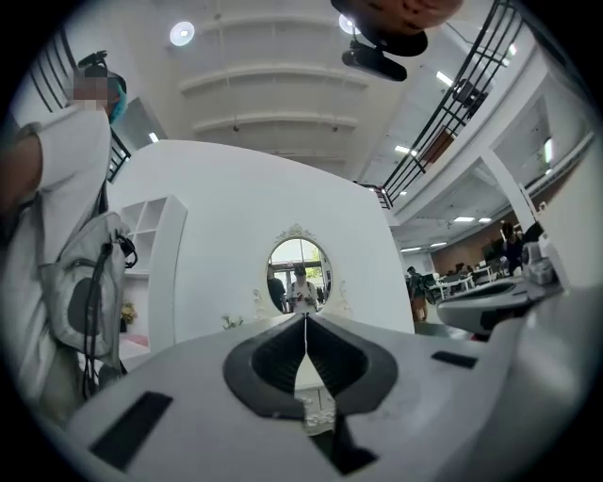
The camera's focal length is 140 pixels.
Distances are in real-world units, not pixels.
The vector from the spot at (248, 122) to the spot at (358, 326) has a length of 494 cm.
The camera is separated from the spot at (178, 313) by 82 cm.
Going straight from the spot at (246, 204) to the spot at (178, 313) covers 105 cm.
The segment joining the spot at (368, 331) and the spot at (297, 256) has a length of 97 cm.
Of the pair the spot at (246, 204) and the spot at (368, 331), the one farther out is the spot at (246, 204).
